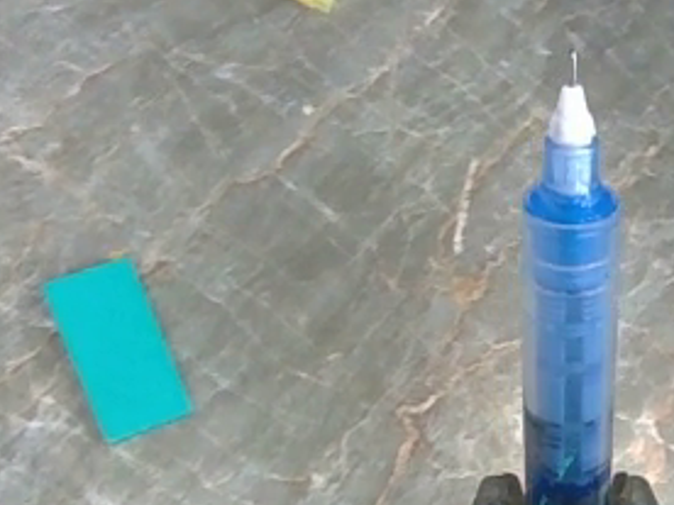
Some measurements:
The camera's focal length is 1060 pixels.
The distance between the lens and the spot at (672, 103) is 15 inches.
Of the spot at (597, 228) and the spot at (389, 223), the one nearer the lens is the spot at (597, 228).
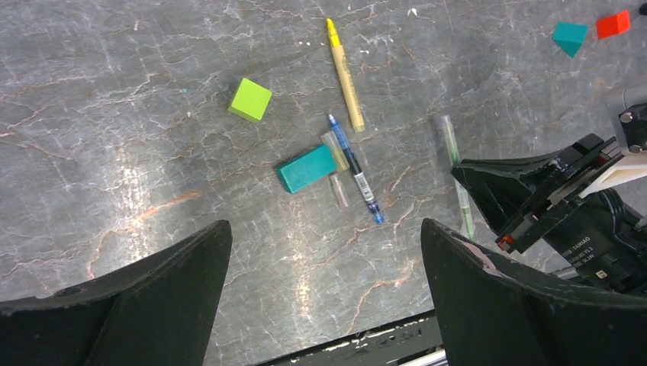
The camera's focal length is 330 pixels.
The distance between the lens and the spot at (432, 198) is 15 inches.
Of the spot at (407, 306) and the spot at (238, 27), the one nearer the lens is the spot at (238, 27).
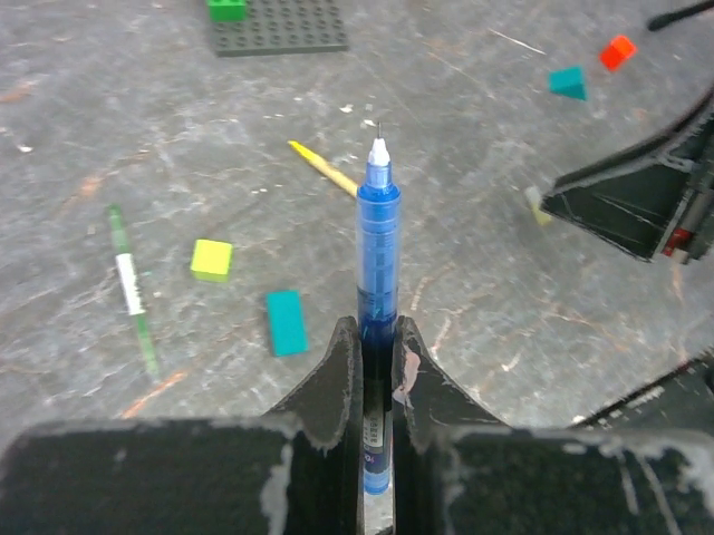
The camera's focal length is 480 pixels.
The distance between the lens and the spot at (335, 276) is 16 inches.
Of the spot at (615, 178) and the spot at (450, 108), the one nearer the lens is the spot at (615, 178).
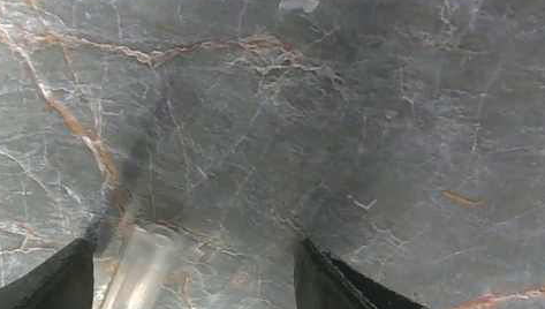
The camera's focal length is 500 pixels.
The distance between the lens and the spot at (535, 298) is 7 inches.
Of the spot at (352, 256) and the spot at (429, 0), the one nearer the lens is the spot at (429, 0).
